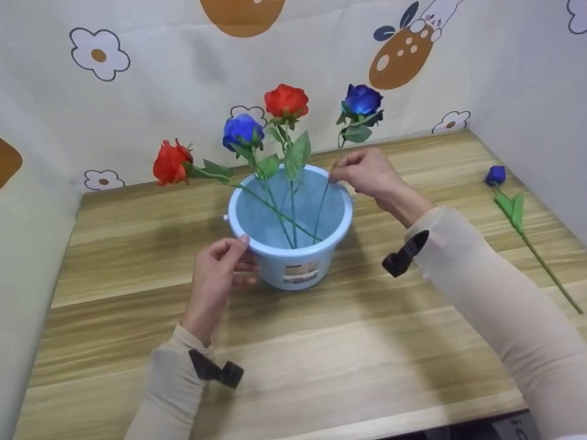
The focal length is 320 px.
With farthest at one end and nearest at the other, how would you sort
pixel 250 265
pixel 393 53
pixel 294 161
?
pixel 393 53 → pixel 294 161 → pixel 250 265

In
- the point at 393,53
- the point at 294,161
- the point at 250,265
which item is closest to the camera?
the point at 250,265

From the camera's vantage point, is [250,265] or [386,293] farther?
[386,293]

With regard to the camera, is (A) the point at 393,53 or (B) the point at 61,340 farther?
(A) the point at 393,53

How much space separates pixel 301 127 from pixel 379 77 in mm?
181

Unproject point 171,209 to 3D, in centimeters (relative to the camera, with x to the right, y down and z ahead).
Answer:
(-28.0, -2.4, 70.8)

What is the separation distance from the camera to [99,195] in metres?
0.740

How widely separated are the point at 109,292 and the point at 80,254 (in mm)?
128

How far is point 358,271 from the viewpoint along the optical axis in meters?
0.610

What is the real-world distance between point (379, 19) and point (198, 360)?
59.8 cm

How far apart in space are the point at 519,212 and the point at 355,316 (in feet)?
1.311

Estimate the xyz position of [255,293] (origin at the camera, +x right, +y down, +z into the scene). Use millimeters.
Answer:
(-70, 134, 581)

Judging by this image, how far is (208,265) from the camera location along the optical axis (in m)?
0.428

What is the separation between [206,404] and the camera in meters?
0.471

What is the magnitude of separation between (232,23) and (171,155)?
23.4 centimetres

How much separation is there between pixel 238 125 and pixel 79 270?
43.9cm

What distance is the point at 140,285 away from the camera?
0.593 m

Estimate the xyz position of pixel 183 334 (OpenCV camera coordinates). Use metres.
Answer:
(-0.139, 0.144, 0.393)

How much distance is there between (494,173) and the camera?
725mm

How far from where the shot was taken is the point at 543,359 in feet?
1.090

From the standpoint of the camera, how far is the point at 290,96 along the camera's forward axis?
1.796 ft

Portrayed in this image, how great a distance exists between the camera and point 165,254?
0.638m
